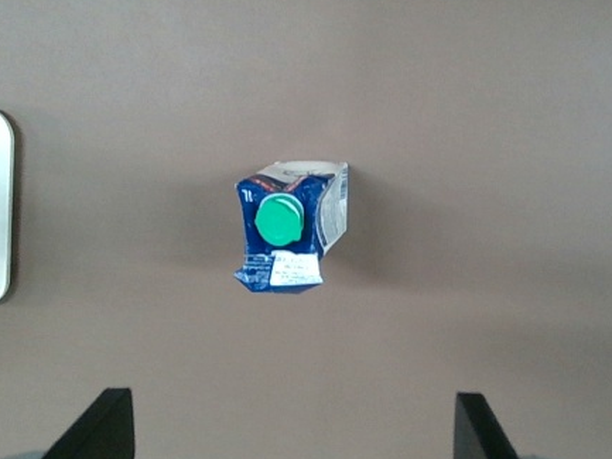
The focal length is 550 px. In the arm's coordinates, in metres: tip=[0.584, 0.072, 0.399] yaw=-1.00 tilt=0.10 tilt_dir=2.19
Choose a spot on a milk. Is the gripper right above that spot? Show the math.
Milk: pixel (290, 229)
Going straight down, the gripper lands at: (358, 218)
Offset right in the picture ≈ -0.037 m
Offset up in the picture ≈ 0.020 m, ignoring height (the point only appears below the landing spot because of the viewpoint)
Picture right, in the arm's axes = (cos(yaw), sin(yaw)) = (cos(-1.00), sin(-1.00)) = (0.540, -0.841)
Picture up, in the arm's axes = (-sin(yaw), cos(yaw)) = (0.841, 0.540)
Move = offset right × picture right + offset up × picture up = -0.037 × (0.540, -0.841) + 0.020 × (0.841, 0.540) = (-0.003, 0.042) m
Target = tip + move = (0.584, 0.072) + (-0.003, 0.042) = (0.581, 0.114) m
Distance to move = √((-0.003)² + 0.042²) = 0.042 m
Lined up (within 0.02 m)? 0.042 ≥ 0.02, so no
